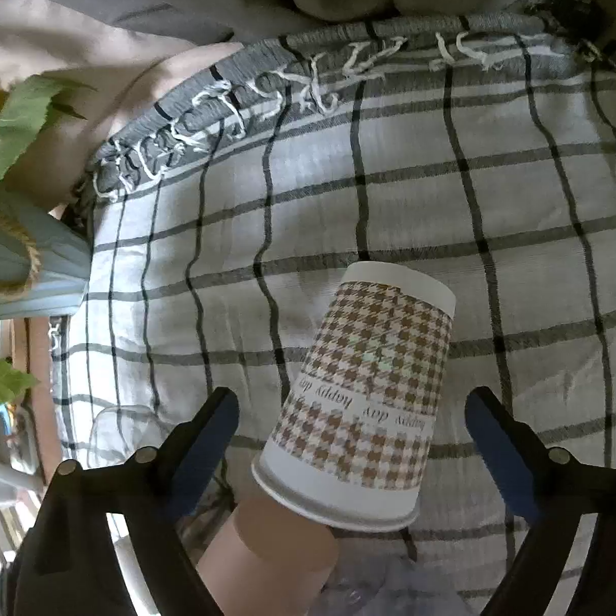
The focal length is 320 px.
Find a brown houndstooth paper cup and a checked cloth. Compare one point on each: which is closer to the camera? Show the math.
Brown houndstooth paper cup: pixel (344, 456), depth: about 9.2 cm
Checked cloth: pixel (471, 173), depth: about 16.0 cm
Depths: 9.2 < 16.0
Answer: brown houndstooth paper cup
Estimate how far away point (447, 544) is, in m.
0.130
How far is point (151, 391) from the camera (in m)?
0.200
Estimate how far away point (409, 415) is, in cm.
10.0
